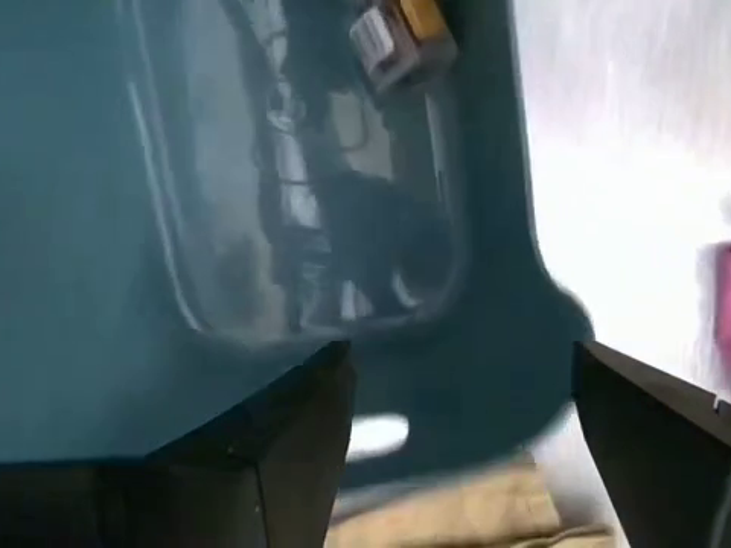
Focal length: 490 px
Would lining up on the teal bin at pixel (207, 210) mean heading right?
No.
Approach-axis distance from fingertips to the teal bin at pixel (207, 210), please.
162 mm.
